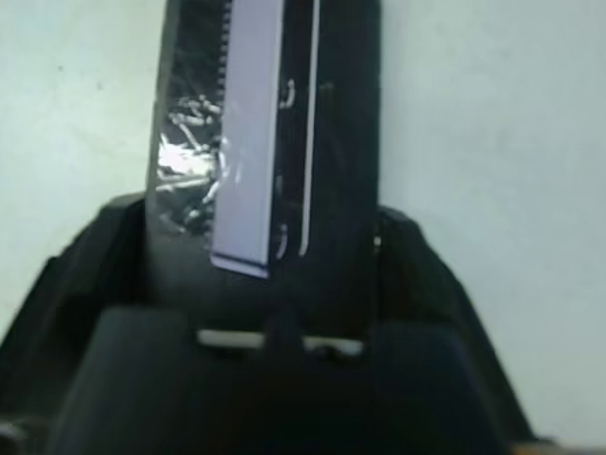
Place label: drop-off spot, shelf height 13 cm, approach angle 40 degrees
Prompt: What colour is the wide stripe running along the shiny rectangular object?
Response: Pale lavender

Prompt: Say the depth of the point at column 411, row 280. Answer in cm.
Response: Maybe 8.6 centimetres.

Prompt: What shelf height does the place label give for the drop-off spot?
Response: The label gives a shelf height of 13 cm.

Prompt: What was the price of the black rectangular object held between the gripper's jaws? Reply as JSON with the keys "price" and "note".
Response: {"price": null, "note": "The photo can't show what the object cost."}

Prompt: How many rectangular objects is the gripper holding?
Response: Just one

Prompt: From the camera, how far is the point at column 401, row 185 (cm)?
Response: Close to 12.7 centimetres.

